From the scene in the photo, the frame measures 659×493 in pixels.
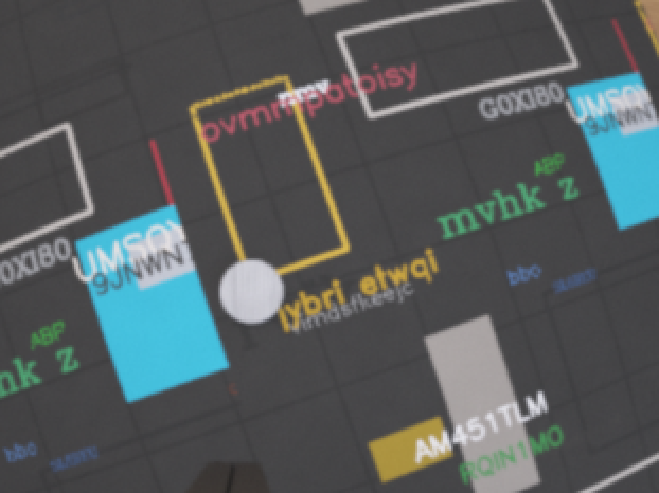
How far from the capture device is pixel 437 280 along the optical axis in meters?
0.21

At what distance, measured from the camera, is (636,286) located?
0.708 ft

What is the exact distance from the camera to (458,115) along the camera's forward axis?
21.9 cm

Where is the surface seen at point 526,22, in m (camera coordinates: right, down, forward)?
(0.075, -0.088, 0.227)

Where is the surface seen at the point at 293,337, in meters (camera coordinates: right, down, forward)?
(-0.012, 0.029, 0.203)

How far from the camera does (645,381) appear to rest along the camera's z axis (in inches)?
8.31

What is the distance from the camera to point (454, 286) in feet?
0.69

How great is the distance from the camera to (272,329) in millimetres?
203

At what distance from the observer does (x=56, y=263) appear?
0.20 m

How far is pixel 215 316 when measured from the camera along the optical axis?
20.2 centimetres

